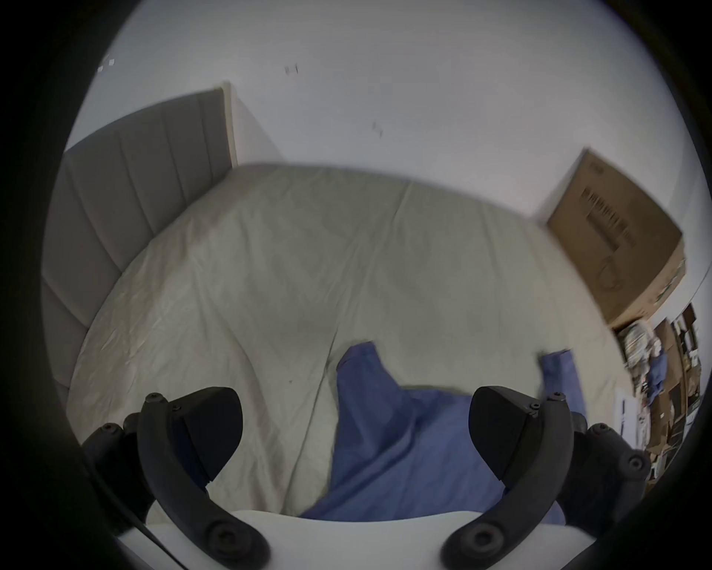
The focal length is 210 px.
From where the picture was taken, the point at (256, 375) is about 23.6cm away.
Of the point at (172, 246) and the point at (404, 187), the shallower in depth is the point at (172, 246).
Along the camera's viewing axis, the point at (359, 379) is 24.1cm out.
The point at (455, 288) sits 37.7cm from the camera.
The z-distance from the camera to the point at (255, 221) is 44.2cm.
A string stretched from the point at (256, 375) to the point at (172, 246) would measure 38.7cm.
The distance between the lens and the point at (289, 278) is 34.4cm.
